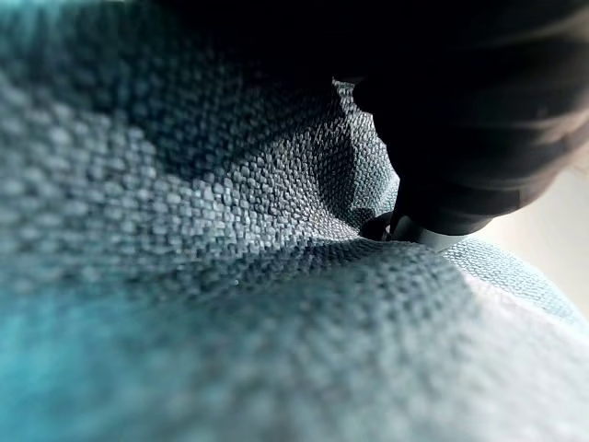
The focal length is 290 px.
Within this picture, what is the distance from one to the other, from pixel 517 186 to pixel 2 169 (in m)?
0.107

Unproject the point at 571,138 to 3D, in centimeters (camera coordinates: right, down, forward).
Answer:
(5.7, -2.1, 6.1)

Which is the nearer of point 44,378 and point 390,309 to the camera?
point 44,378

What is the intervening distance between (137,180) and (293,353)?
1.89 inches

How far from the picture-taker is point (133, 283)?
6.3cm

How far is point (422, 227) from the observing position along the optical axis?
0.301ft

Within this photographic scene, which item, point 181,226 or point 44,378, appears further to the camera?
point 181,226

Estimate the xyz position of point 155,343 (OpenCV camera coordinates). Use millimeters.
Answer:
(-28, 20, 55)

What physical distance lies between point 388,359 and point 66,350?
2.40 inches

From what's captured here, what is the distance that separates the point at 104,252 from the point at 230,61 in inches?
2.05

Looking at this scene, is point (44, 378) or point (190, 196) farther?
point (190, 196)

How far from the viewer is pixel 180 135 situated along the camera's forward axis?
6.4cm

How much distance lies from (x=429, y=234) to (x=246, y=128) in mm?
65

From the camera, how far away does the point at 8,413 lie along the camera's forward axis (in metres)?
0.044

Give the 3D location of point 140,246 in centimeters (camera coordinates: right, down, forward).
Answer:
(-3.7, 0.2, 6.7)

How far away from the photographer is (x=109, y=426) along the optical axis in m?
0.045

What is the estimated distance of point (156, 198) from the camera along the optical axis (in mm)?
65

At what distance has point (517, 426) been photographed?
0.055m

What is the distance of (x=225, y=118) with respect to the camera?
7.2 centimetres

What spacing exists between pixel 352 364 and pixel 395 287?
23mm

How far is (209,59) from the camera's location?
6.5 cm
